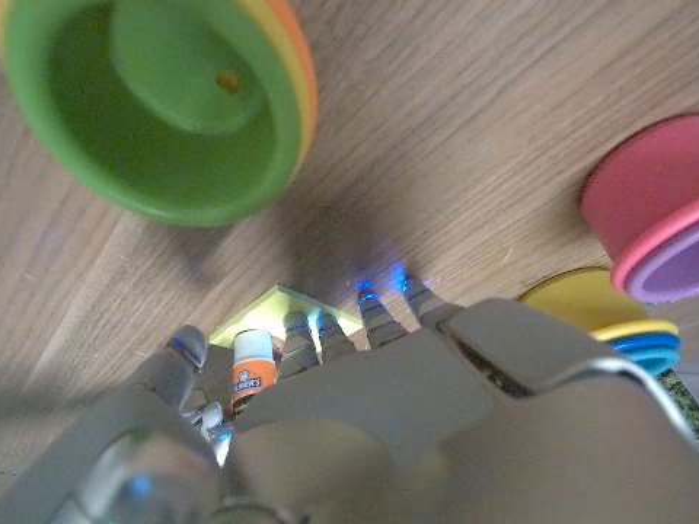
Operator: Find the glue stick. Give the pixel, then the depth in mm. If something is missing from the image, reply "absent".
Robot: 254,366, 167 millimeters
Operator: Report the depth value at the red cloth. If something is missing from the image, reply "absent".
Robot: absent
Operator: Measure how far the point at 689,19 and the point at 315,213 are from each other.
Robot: 127 millimeters
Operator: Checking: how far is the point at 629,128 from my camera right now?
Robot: 127 millimeters
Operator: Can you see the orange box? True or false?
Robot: False
